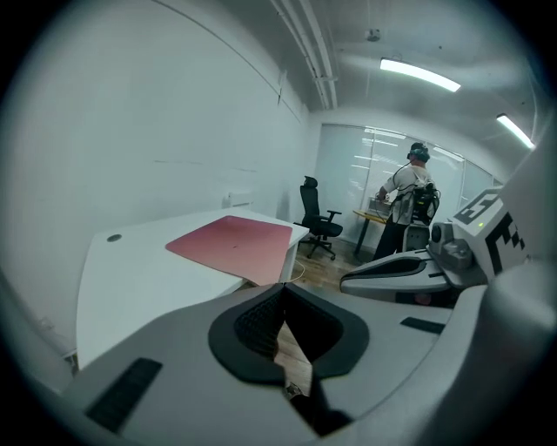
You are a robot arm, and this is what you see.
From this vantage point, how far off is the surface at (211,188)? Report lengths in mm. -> The camera is 902 millimeters from the surface at (211,188).
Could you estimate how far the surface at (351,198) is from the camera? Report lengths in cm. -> Roughly 248.0 centimeters.
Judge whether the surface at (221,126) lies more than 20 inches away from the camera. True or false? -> true
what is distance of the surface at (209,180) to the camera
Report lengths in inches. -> About 34.1 inches from the camera.
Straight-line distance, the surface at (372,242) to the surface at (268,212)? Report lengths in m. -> Around 2.149 meters, point to point.
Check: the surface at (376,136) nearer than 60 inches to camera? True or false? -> false
